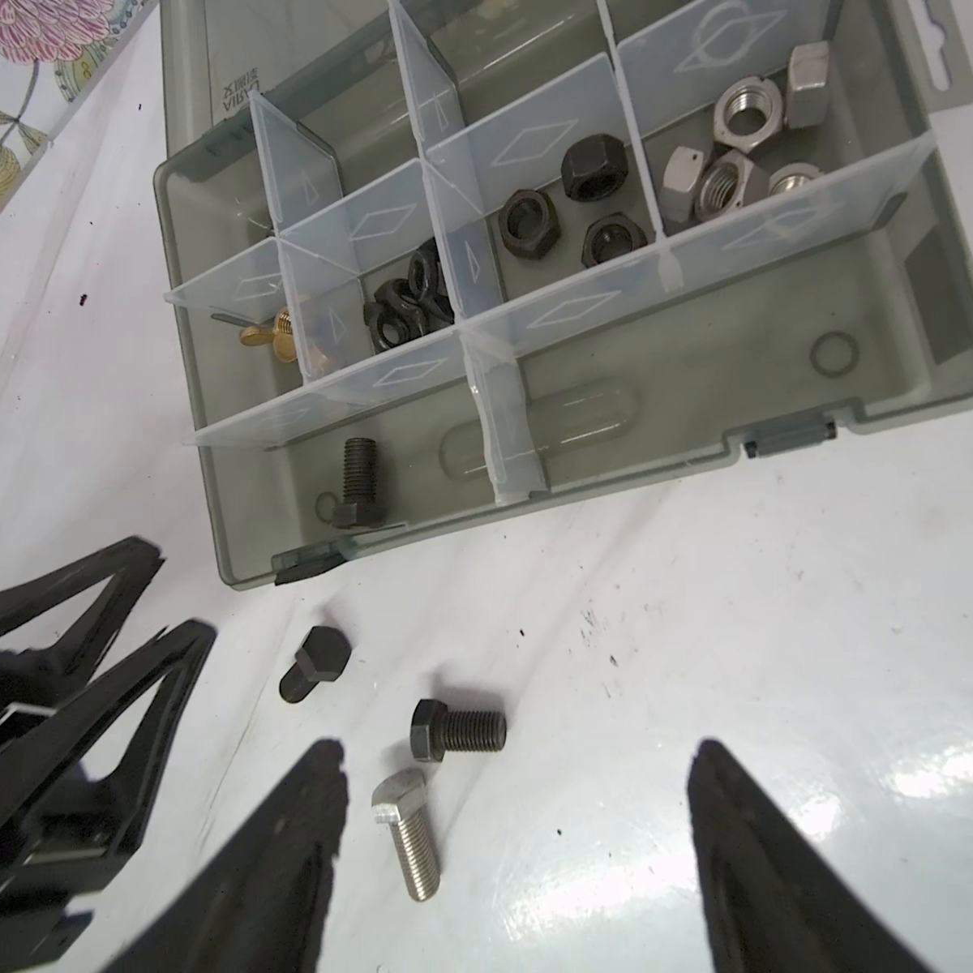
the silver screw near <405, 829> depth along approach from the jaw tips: 9.4 cm
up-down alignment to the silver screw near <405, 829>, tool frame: Down 16.7 cm
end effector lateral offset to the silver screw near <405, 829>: Left 5.2 cm
